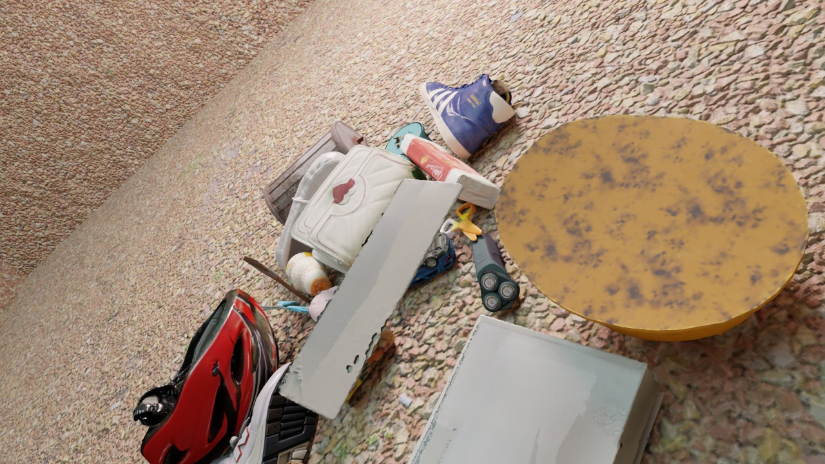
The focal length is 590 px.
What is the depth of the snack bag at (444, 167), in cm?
90.5
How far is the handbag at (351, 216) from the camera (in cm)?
94.4
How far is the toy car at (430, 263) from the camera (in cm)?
82.9
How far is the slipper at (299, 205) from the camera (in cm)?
103.7
